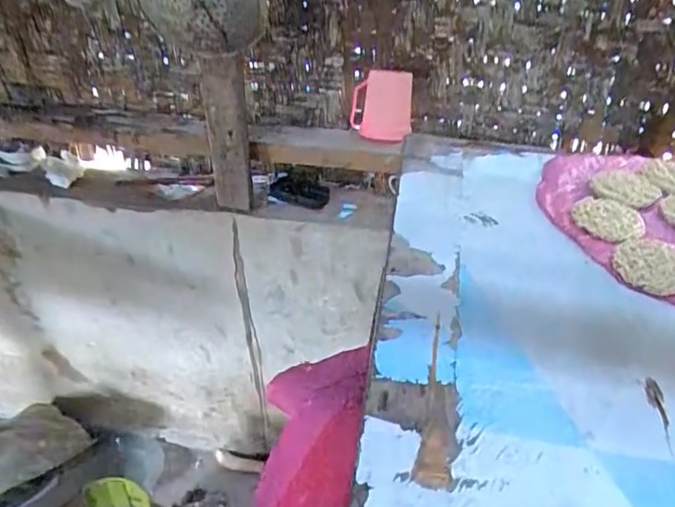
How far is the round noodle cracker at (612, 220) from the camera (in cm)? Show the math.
Edges: (571, 206), (644, 234)
Real span ~ 8.8 cm
Span in pixels = sqrt((644 - 571)**2 + (234 - 206)**2) = 78 px
Focal length ~ 560 px
Distance = focal length * real span / span in pixels = 560 * 8.8 / 78 = 63.2 cm
